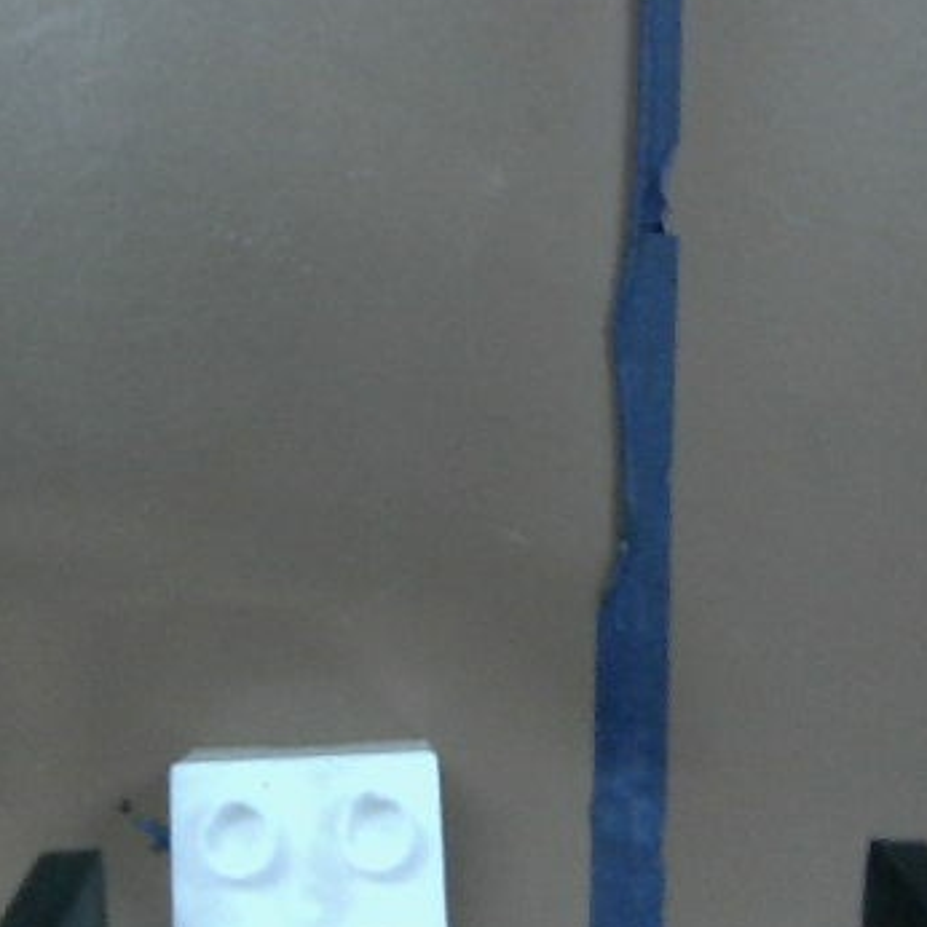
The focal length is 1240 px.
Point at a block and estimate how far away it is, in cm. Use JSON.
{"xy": [306, 850], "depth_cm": 14.4}
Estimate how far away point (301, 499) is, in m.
0.17
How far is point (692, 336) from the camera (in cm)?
17.0
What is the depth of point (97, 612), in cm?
16.5
